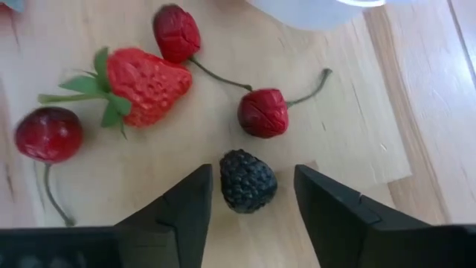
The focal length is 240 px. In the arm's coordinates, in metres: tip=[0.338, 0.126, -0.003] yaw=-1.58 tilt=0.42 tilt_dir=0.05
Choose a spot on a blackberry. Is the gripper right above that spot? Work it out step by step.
Blackberry: at (248, 178)
Spot straight below the gripper: (259, 175)
Offset right in the picture ≈ -0.005 m
Offset up in the picture ≈ 0.000 m
Picture right, in the arm's axes = (cos(yaw), sin(yaw)) = (cos(-1.58), sin(-1.58)) = (-0.009, -1.000)
Picture up, in the arm's axes = (-sin(yaw), cos(yaw)) = (1.000, -0.009)
Move = offset right × picture right + offset up × picture up = -0.005 × (-0.009, -1.000) + 0.000 × (1.000, -0.009) = (0.000, 0.005) m
Target = tip + move = (0.338, 0.126) + (0.000, 0.005) = (0.338, 0.131) m
Length of the move = √(0.000² + 0.005²) = 0.005 m
Lined up (within 0.02 m)? 0.005 < 0.02, so yes
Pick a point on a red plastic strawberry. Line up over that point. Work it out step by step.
Red plastic strawberry: at (141, 82)
Spot straight below the gripper: (259, 175)
Offset right in the picture ≈ -0.045 m
Offset up in the picture ≈ 0.038 m
Picture right, in the arm's axes = (cos(yaw), sin(yaw)) = (cos(-1.58), sin(-1.58)) = (-0.009, -1.000)
Picture up, in the arm's axes = (-sin(yaw), cos(yaw)) = (1.000, -0.009)
Move = offset right × picture right + offset up × picture up = -0.045 × (-0.009, -1.000) + 0.038 × (1.000, -0.009) = (0.038, 0.045) m
Target = tip + move = (0.338, 0.126) + (0.038, 0.045) = (0.376, 0.171) m
Length of the move = √(0.038² + 0.045²) = 0.059 m
Lined up to begin with (within 0.02 m)? 0.059 ≥ 0.02, so no
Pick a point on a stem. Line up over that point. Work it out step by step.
Stem: at (326, 71)
Spot straight below the gripper: (259, 175)
Offset right in the picture ≈ 0.035 m
Offset up in the picture ≈ 0.050 m
Picture right, in the arm's axes = (cos(yaw), sin(yaw)) = (cos(-1.58), sin(-1.58)) = (-0.009, -1.000)
Picture up, in the arm's axes = (-sin(yaw), cos(yaw)) = (1.000, -0.009)
Move = offset right × picture right + offset up × picture up = 0.035 × (-0.009, -1.000) + 0.050 × (1.000, -0.009) = (0.050, -0.035) m
Target = tip + move = (0.338, 0.126) + (0.050, -0.035) = (0.388, 0.091) m
Length of the move = √(0.050² + (-0.035)²) = 0.061 m
Lined up to begin with (within 0.02 m)? 0.061 ≥ 0.02, so no
